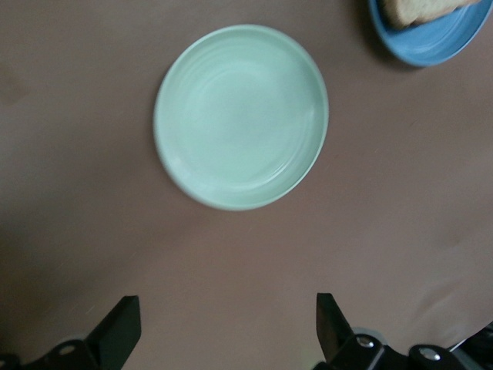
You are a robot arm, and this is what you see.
How far is the blue plate at [439, 38] from me, looking through this camera? Roughly is fine.
About 395 mm

Grasp planning: width of the green plate at [241, 116]? Roughly is fine.
About 208 mm

Find the depth of the green plate at [241, 116]. Roughly is fine.
About 351 mm

How far is the green plate at [241, 116] located from the blue plate at [439, 38]? Roughly is fine.
About 290 mm

